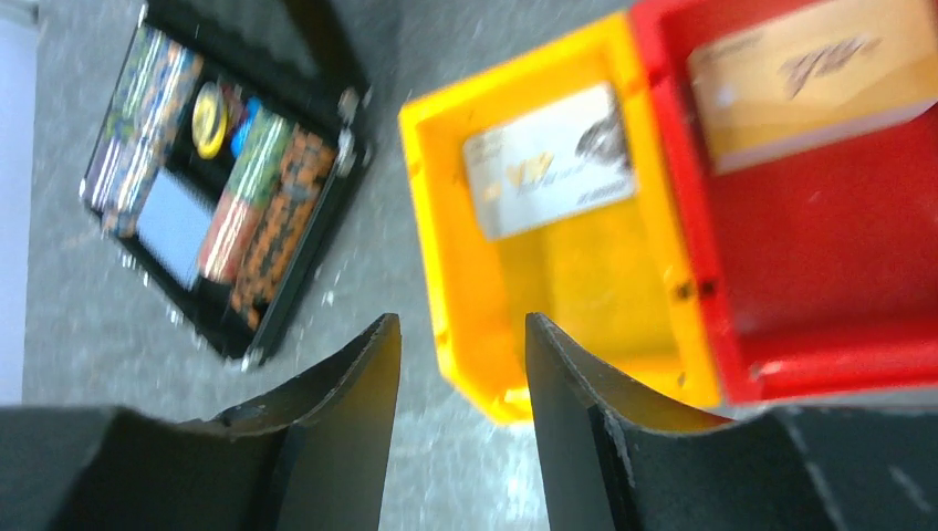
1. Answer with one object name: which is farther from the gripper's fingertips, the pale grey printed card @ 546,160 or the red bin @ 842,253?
the red bin
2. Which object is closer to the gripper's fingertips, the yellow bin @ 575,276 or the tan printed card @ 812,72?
the yellow bin
